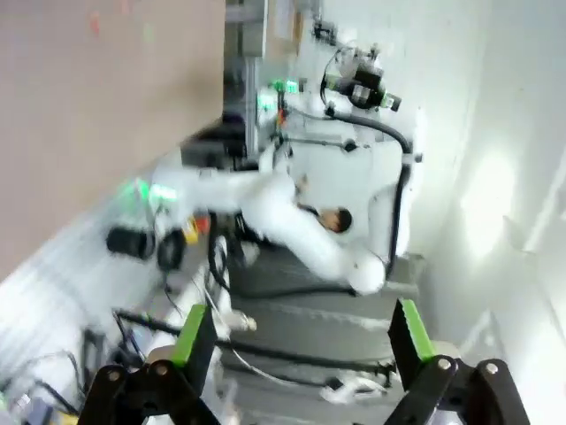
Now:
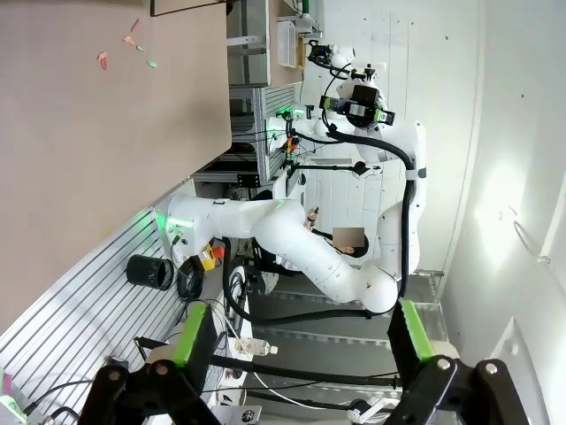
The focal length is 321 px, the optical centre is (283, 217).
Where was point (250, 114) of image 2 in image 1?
[241, 83]
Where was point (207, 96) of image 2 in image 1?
[200, 63]
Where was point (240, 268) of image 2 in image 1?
[223, 241]
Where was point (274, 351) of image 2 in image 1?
[253, 326]
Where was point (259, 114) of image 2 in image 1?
[251, 85]
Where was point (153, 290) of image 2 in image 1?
[133, 260]
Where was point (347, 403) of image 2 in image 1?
[319, 379]
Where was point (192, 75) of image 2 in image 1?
[186, 40]
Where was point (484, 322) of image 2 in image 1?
[461, 310]
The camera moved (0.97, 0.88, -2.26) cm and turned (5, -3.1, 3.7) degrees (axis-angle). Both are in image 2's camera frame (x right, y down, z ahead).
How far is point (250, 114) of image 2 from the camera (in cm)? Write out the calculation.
Same point in image 1: (241, 83)
Lens distortion: too large to triangulate
Depth ≈ 239.4 cm
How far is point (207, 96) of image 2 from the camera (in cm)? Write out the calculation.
Same point in image 1: (200, 63)
Lens distortion: too large to triangulate
Depth ≈ 81.2 cm
